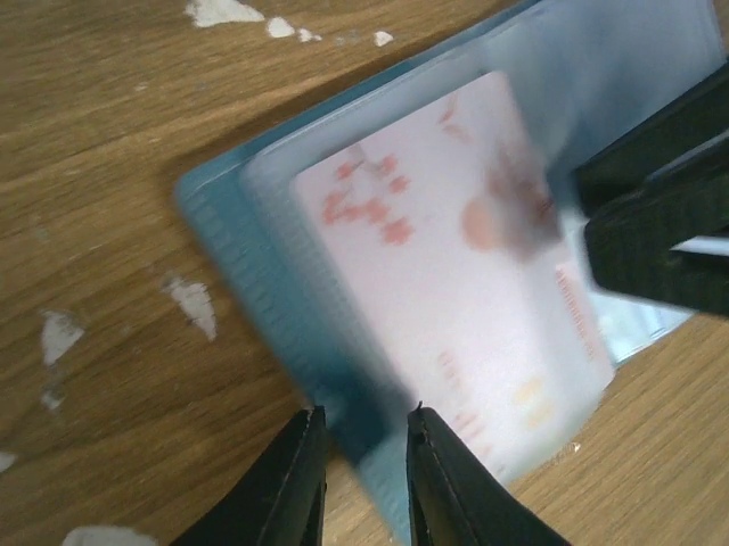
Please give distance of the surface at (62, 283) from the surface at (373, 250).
0.059m.
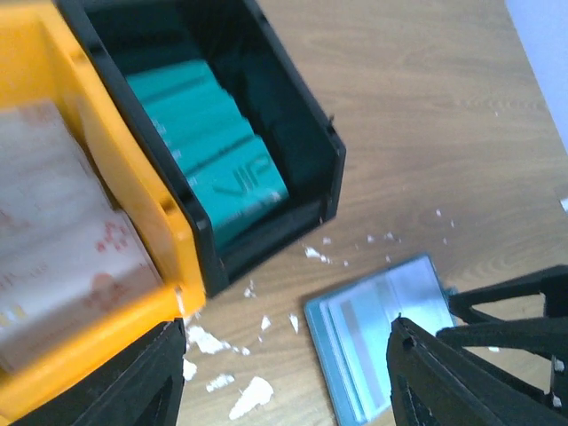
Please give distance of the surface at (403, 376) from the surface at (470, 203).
0.376m.
